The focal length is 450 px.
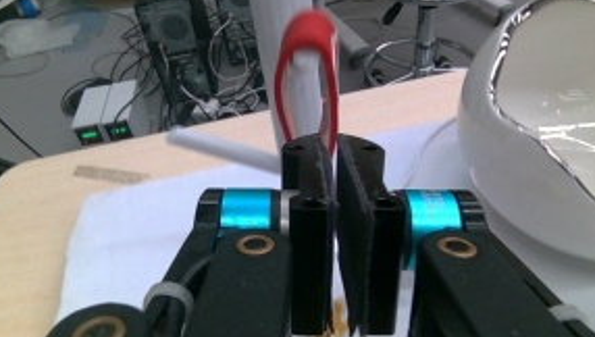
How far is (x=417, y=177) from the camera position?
0.28 m

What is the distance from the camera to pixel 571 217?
0.604ft

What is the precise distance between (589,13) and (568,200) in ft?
0.31

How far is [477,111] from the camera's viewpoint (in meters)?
0.20

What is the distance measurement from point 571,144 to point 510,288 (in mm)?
224

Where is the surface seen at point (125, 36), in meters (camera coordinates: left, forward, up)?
(0.769, 1.978, 0.592)

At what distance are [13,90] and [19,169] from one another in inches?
67.80

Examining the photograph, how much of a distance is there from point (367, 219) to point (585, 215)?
143mm

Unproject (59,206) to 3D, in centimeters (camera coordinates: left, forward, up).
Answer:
(17.7, 33.1, -2.9)

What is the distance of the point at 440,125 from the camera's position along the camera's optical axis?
0.31m

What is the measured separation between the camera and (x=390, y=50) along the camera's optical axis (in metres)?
1.54

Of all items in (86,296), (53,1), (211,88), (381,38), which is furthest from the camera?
(53,1)

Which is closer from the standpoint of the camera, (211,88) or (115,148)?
(115,148)

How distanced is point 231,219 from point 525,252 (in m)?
0.20

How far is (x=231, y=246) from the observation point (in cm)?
6.9

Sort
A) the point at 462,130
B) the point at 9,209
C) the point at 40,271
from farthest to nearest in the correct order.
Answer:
the point at 9,209 → the point at 40,271 → the point at 462,130

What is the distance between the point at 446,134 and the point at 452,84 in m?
0.10

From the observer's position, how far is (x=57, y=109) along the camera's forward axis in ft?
5.42

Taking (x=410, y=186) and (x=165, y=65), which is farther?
(x=165, y=65)

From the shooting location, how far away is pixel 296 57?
0.14 meters

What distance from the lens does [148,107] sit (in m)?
1.52

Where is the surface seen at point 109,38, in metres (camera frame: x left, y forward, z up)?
(0.860, 2.013, 0.594)

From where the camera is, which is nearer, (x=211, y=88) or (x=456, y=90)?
(x=456, y=90)
